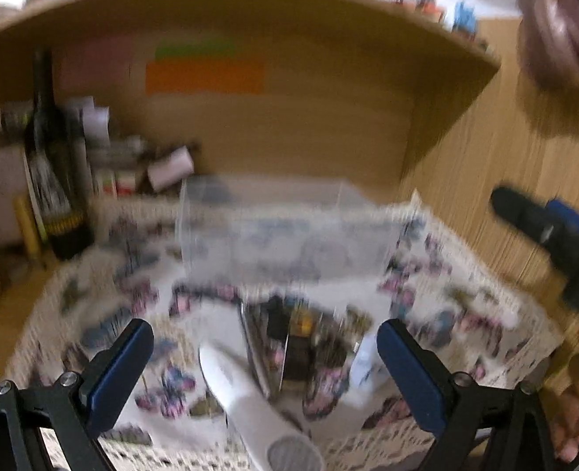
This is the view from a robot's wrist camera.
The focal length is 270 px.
Operator: At what distance from the camera does the surface at 365,237 appear (inches)?
Robot: ~12.0 inches
Operator: Does the surface at 374,422 lie beyond 2.7 inches of the camera? (Y/N)
Robot: Y
Operator: Give the 3D distance separating the surface at 302,450 and the surface at 374,422. In inches, please.
Robot: ~3.1 inches
Operator: From the surface at 365,237, how far is the surface at 455,104 (inches)?
Robot: ~12.7 inches
Operator: the depth at the surface at 455,104 (inches)?
Robot: ~14.7 inches
